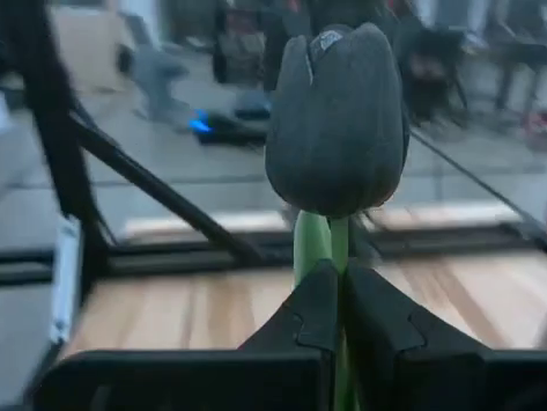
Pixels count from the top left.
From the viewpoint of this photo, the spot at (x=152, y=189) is 0.50 metres away.
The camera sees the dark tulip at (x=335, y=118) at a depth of 0.09 metres.
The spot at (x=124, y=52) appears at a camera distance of 4.29 metres.
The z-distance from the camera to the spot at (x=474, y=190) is 2.76 metres.
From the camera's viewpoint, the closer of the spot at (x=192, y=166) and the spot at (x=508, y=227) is the spot at (x=508, y=227).
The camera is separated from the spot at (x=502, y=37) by 3.90 metres.
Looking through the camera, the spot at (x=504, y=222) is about 0.66 metres away.
